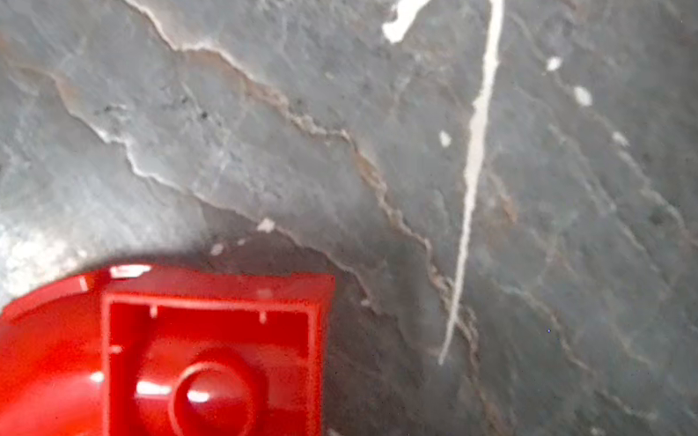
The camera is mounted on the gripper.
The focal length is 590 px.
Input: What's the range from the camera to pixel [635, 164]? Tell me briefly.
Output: Roughly 103 millimetres.
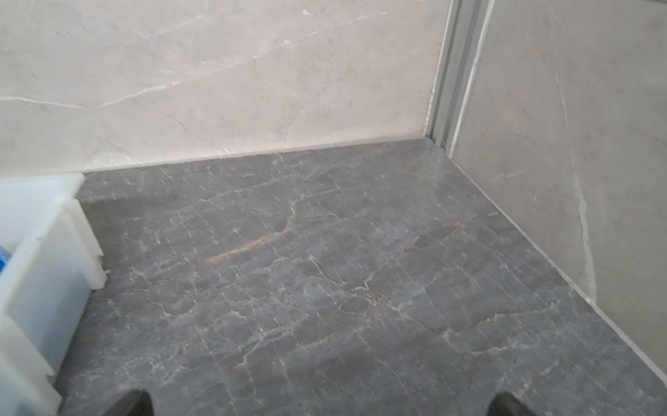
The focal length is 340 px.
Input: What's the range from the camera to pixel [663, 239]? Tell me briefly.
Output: Roughly 278 millimetres.
